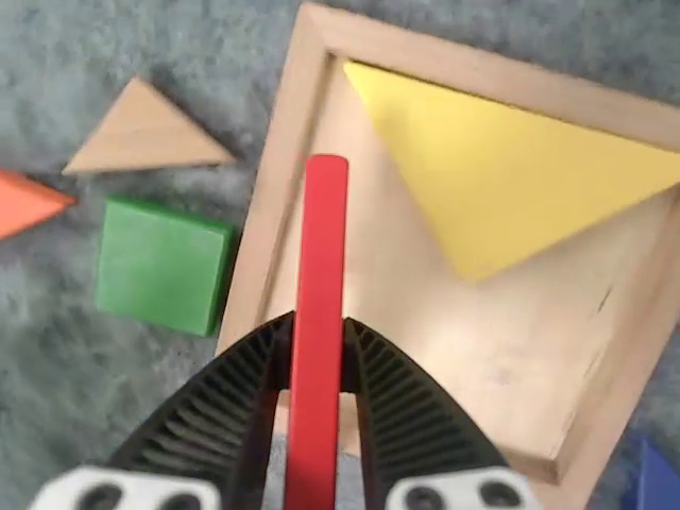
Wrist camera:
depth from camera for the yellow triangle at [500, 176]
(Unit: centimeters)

13.1 centimeters

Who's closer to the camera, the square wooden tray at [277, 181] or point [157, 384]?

the square wooden tray at [277, 181]

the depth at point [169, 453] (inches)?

3.2 inches

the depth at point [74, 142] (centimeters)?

15.2 centimeters

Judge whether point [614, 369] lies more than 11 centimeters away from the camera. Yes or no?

yes

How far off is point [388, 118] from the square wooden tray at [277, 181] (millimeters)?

37 millimeters

